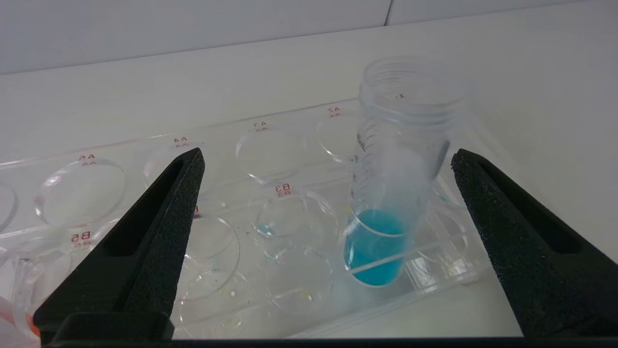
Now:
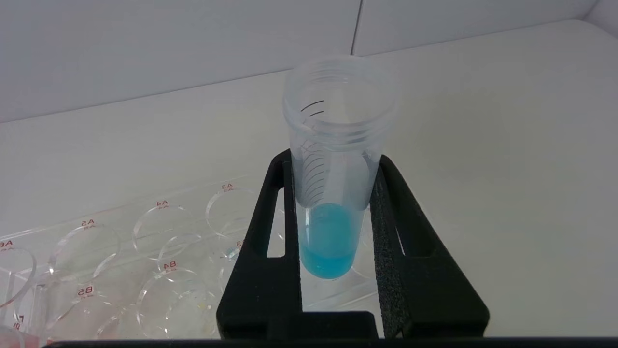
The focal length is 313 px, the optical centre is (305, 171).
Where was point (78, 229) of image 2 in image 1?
[72, 165]
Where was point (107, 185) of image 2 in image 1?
[111, 117]
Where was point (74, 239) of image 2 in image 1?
[68, 176]
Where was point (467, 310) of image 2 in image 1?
on the gripper
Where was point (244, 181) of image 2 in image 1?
[278, 120]
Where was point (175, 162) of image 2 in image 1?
[195, 96]
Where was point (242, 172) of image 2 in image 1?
[275, 111]
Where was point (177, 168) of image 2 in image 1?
[197, 103]
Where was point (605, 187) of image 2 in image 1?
out of view
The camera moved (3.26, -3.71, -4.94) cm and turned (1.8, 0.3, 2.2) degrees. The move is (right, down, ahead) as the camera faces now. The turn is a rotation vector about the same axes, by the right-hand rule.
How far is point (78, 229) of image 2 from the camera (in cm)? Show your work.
Match in image 1: (72, 165)
Lens distortion: small
With the camera's turn undone = (72, 165) rotated by (-1.8, -0.3, -2.2) degrees = (69, 184)
Disparity in y = 184 − 229 = -45 px
Pixels from centre = 184 − 171 = 13 px
Depth = (focal length × move down − pixels from centre × move ahead) ÷ disparity = (313 × (-3.71) − 13 × (-4.94)) ÷ (-45) = (-1161.23 − (-64.22)) ÷ (-45) = -1097.01 ÷ (-45) = 24.4 cm
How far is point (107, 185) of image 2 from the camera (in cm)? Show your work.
Match in image 1: (111, 117)
Lens distortion: small
With the camera's turn undone = (111, 117) rotated by (-1.8, -0.3, -2.2) degrees = (108, 134)
Disparity in y = 134 − 185 = -51 px
Pixels from centre = 134 − 171 = -37 px
Depth = (focal length × move down − pixels from centre × move ahead) ÷ disparity = (313 × (-3.71) − (-37) × (-4.94)) ÷ (-51) = (-1161.23 − 182.78) ÷ (-51) = -1344.01 ÷ (-51) = 26.4 cm
